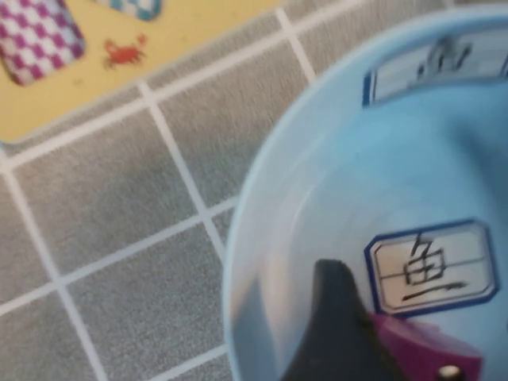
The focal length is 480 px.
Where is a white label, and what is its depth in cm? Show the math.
Position in the image: (432, 266)
Opposite edges: (369, 281), (491, 257)
Span in the image = √((491 − 369)² + (281 − 257)²) = 124 px
Actual span ≈ 3.7 cm
Distance = focal length × actual span / span in the image = 480 × 3.7 / 124 = 14.3 cm
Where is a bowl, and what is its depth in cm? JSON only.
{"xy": [317, 159], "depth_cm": 13.6}
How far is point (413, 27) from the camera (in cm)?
10.1
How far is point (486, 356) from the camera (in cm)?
14.2
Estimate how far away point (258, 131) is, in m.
0.148
